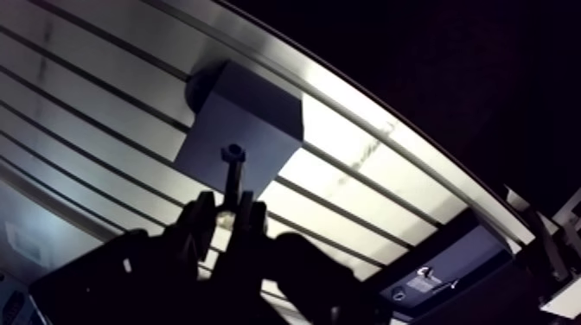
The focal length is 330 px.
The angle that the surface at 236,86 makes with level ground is 90°.
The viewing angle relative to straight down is 35°.
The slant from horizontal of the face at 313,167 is 0°.
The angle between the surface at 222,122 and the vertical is 87°.
